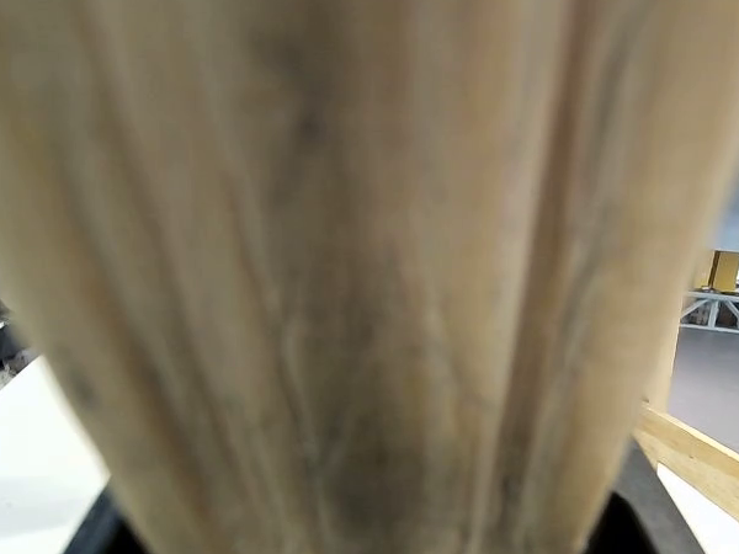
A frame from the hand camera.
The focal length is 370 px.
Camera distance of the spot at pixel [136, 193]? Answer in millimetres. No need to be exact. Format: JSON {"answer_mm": 42}
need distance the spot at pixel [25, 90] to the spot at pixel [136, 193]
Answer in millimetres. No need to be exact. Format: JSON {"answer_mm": 14}
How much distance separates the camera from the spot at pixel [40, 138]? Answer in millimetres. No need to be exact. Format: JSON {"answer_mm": 41}
